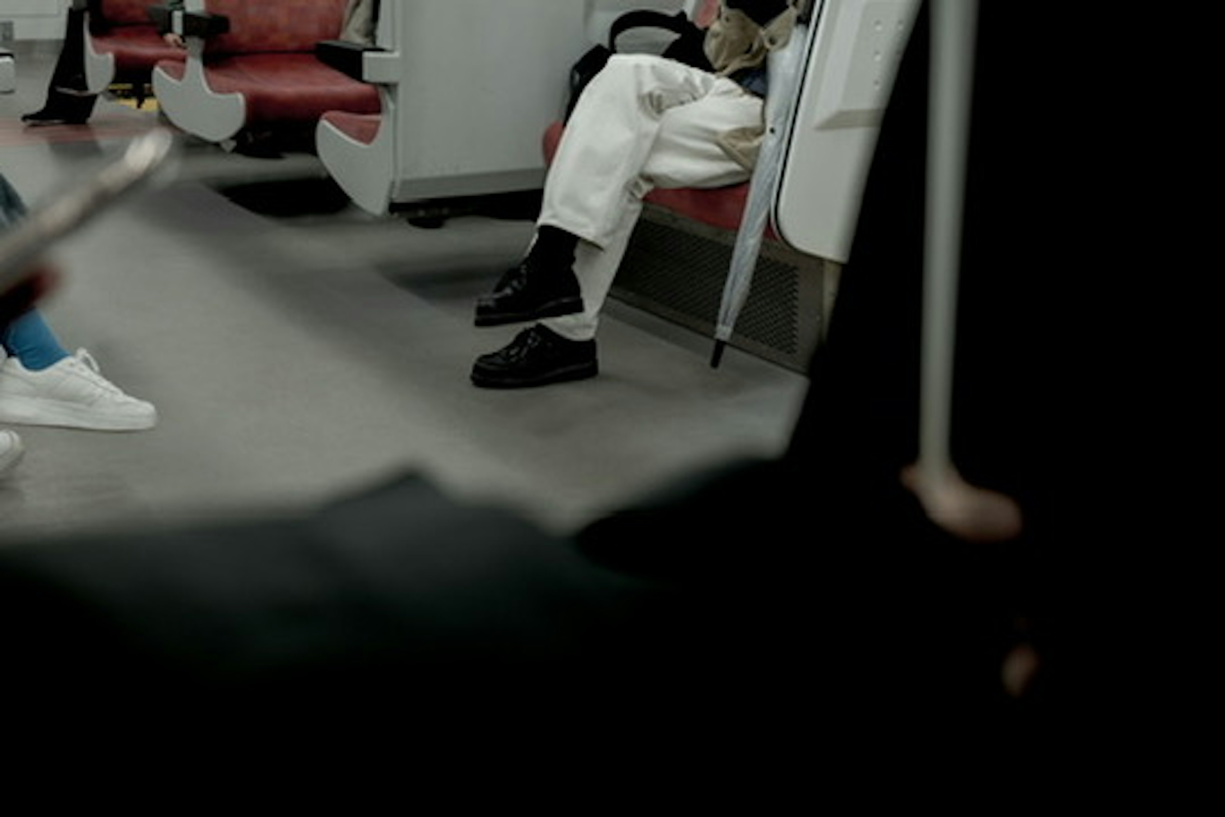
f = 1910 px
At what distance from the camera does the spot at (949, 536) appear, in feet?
7.0
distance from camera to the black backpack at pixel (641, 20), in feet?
15.2
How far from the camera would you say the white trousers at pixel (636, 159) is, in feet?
13.7
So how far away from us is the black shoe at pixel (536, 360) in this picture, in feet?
13.8
